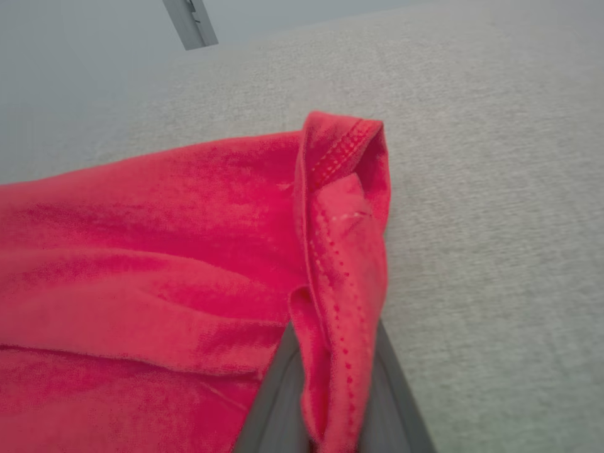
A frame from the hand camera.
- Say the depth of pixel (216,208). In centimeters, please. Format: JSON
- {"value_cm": 11.8}
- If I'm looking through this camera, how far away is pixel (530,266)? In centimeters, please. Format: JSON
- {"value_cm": 9.5}
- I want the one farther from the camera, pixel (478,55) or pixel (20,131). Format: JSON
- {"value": "pixel (20,131)"}
